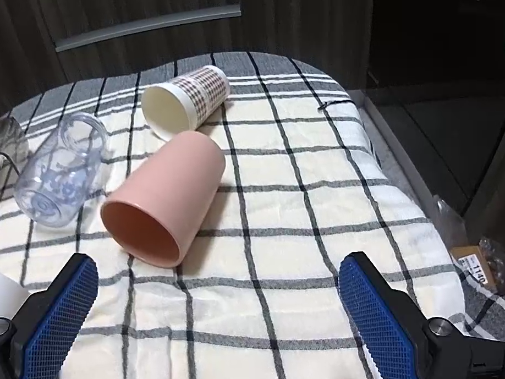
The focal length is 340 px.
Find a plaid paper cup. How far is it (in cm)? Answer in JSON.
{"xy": [186, 106], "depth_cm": 35.0}
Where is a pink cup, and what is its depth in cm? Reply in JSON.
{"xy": [166, 202], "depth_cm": 23.7}
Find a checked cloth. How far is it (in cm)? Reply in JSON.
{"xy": [268, 337], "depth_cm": 21.4}
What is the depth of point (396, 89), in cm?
85.6
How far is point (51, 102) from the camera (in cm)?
52.6
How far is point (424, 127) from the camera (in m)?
0.734
